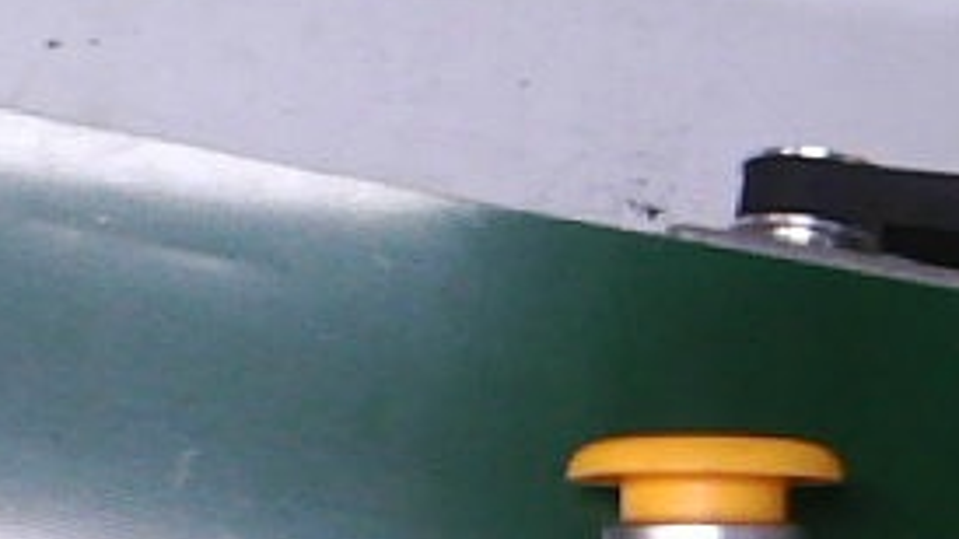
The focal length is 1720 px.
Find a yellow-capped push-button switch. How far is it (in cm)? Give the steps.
Pixel: (680, 477)
Opposite edges: (568, 479), (841, 479)
Size in the image = 841 − 568 = 273 px
Real size ≈ 4.0 cm
Distance from the camera = focal length × real size / size in the image = 1720 × 4.0 / 273 = 25.2 cm
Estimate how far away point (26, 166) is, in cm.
27.2
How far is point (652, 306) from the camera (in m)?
0.264
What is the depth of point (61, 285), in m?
0.269
